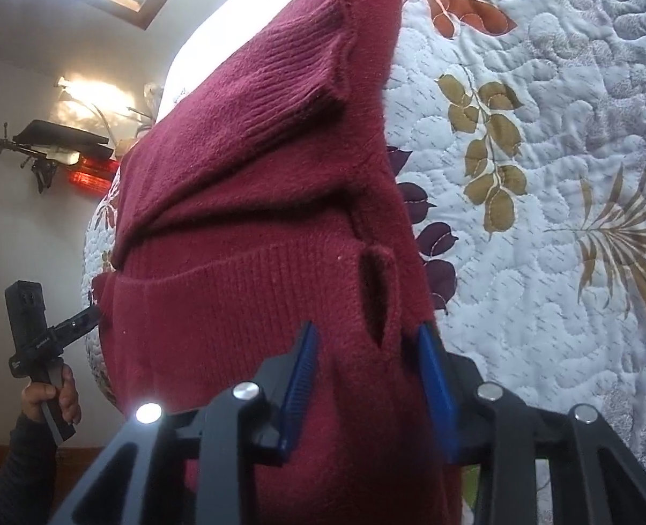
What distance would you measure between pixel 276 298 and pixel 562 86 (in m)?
0.201

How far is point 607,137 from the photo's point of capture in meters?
0.127

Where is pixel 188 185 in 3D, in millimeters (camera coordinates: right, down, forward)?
(-87, -48, 196)

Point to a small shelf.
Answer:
[59, 140]

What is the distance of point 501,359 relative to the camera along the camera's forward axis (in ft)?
0.483

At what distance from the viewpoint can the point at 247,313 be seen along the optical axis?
15.5cm

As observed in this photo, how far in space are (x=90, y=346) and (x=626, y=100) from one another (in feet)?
2.657

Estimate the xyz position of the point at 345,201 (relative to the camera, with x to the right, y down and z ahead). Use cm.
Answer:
(1.0, -2.9, 15.3)

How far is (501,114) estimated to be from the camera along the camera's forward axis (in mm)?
161

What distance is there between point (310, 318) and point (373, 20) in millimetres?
152

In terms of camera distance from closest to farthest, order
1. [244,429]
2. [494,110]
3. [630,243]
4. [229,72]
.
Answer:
[244,429] → [630,243] → [494,110] → [229,72]

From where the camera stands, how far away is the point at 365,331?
116 mm

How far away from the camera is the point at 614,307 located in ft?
0.417

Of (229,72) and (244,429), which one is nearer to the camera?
(244,429)

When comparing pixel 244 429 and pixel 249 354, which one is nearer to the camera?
pixel 244 429

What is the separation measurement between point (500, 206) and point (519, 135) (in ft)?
0.156

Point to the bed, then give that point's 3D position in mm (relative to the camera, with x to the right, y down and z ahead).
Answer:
(605, 166), at (160, -55, 131)

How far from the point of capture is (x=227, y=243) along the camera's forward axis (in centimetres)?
18.2

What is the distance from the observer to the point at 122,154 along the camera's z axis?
7.550ft
